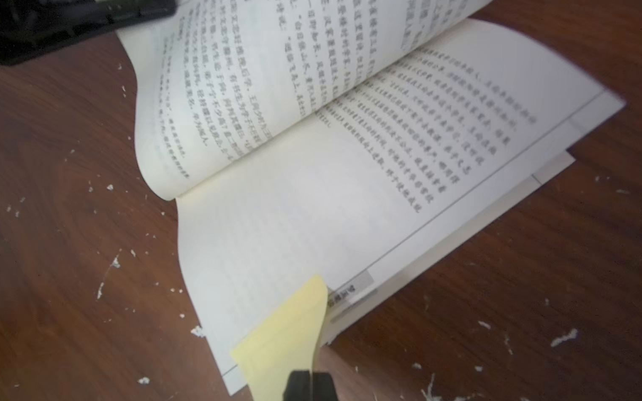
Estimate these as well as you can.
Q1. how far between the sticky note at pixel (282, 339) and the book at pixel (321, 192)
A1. around 8.2 centimetres

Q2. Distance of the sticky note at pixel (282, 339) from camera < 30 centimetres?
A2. yes

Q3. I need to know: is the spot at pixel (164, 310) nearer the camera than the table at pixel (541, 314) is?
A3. no

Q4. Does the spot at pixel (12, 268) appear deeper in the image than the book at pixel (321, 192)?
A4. yes

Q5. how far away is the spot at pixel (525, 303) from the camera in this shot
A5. around 14.7 centimetres

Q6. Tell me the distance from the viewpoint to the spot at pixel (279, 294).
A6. around 16.7 centimetres

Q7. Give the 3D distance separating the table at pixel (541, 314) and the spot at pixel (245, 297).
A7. around 15.5 centimetres

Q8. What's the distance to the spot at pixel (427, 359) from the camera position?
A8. around 14.8 centimetres

